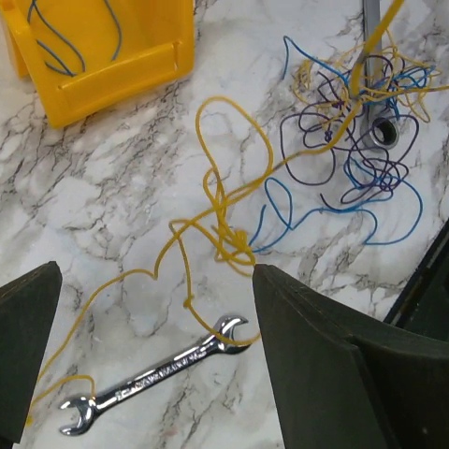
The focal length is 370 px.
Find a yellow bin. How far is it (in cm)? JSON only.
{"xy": [154, 35], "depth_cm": 28.8}
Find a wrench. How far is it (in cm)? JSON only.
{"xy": [90, 407], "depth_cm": 24.6}
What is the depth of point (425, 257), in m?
0.346
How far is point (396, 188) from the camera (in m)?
0.351
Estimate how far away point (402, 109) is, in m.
0.373
